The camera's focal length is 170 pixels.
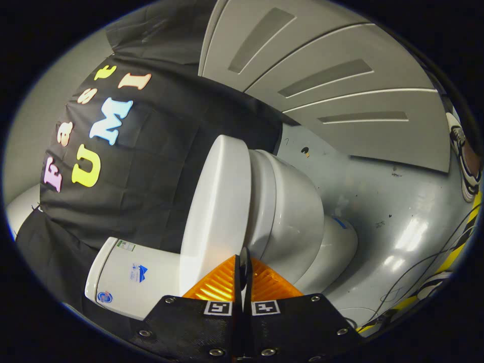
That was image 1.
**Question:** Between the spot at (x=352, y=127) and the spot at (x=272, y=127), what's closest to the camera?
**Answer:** The spot at (x=352, y=127)

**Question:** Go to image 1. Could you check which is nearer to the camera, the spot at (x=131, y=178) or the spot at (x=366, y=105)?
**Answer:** The spot at (x=366, y=105)

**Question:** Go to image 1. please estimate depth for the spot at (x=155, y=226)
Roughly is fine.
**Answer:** ~965 mm

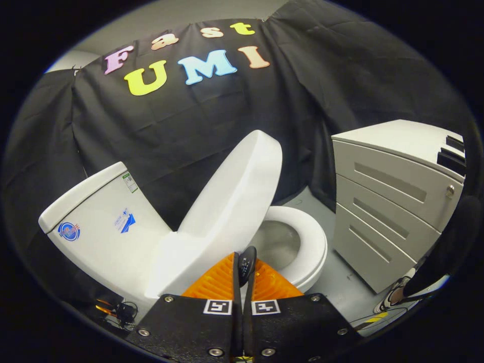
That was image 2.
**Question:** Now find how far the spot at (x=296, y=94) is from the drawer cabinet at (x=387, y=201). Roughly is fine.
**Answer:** ~1025 mm

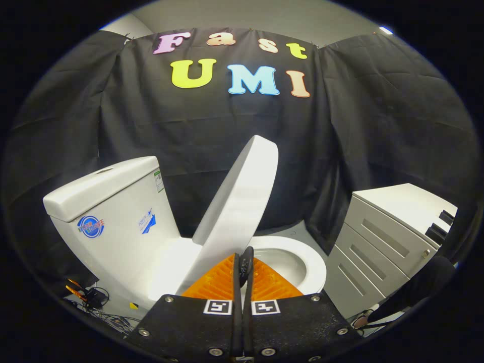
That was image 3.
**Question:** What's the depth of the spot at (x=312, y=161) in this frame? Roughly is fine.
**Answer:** ~1128 mm

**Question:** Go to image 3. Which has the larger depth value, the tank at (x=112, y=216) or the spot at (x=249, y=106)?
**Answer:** The spot at (x=249, y=106)

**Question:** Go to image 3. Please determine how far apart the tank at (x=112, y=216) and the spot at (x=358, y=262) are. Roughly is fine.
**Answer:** ~620 mm

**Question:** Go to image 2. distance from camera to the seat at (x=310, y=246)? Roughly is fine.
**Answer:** ~277 mm

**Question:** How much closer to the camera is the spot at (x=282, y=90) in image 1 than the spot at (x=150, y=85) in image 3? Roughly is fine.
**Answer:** 588 mm

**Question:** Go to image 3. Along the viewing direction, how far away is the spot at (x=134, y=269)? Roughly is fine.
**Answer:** ~227 mm

